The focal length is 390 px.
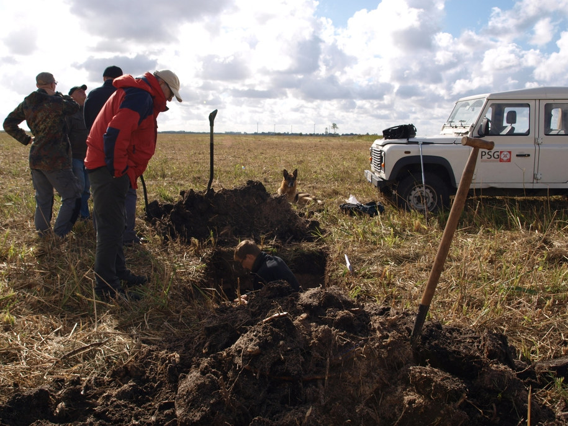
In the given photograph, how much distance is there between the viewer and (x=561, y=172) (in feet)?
21.5

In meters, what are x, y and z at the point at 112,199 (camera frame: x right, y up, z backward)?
(-1.62, 0.12, -3.64)

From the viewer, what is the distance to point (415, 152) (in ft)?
22.4

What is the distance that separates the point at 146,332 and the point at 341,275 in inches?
85.6

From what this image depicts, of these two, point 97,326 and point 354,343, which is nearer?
point 354,343

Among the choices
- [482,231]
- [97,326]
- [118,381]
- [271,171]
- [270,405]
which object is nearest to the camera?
[270,405]

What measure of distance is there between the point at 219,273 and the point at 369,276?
188 centimetres

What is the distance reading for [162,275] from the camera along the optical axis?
14.1 feet

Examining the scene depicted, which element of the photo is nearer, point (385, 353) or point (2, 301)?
point (385, 353)

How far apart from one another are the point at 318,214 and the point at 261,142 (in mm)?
36972

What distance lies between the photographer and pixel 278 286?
3.20m

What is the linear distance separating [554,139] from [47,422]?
7.72 m

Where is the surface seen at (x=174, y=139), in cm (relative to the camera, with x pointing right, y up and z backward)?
(-1550, 1033, -5453)

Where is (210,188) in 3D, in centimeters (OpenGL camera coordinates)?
(-119, 39, -623)

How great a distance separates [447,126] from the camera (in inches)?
309

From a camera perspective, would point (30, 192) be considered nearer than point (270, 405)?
No

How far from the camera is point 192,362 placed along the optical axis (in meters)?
2.55

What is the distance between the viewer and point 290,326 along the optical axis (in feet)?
8.13

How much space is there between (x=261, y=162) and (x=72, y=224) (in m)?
12.5

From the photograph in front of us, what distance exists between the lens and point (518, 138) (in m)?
6.61

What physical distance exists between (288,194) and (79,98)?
433cm

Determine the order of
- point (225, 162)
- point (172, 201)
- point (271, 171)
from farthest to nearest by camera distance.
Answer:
point (225, 162), point (271, 171), point (172, 201)

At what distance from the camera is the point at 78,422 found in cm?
223
